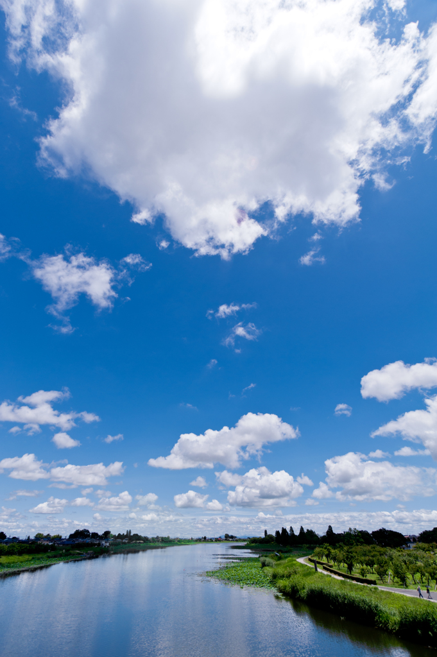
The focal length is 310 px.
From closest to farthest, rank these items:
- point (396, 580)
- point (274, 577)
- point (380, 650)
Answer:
point (380, 650), point (396, 580), point (274, 577)

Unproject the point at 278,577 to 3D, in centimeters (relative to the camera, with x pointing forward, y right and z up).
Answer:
(7081, 1370, -5649)

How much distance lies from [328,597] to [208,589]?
1245 inches

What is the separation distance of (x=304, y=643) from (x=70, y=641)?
2626 centimetres

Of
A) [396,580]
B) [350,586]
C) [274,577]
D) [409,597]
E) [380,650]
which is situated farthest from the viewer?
[274,577]

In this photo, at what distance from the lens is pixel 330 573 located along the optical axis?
212 ft

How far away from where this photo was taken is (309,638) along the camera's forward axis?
117 ft

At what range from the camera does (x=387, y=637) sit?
3366 centimetres

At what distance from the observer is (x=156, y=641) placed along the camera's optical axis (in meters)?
35.6

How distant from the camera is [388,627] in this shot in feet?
113

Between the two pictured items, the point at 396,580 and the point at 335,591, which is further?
the point at 396,580

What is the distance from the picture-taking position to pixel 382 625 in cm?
3547

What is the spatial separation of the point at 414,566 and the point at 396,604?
62.4 ft

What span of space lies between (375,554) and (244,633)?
46.4 meters

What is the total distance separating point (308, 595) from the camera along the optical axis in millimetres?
50219

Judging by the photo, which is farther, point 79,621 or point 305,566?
point 305,566

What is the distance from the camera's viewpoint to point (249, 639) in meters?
36.2

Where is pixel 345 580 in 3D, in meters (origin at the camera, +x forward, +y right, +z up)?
(50.75, 20.69, -41.11)

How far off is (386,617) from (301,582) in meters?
23.4

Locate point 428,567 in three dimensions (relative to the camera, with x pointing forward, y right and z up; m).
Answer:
(48.19, 32.44, -36.95)

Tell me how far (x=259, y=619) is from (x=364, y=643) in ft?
52.3

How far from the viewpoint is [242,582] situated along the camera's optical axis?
7362 centimetres

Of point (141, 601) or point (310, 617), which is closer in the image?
point (310, 617)
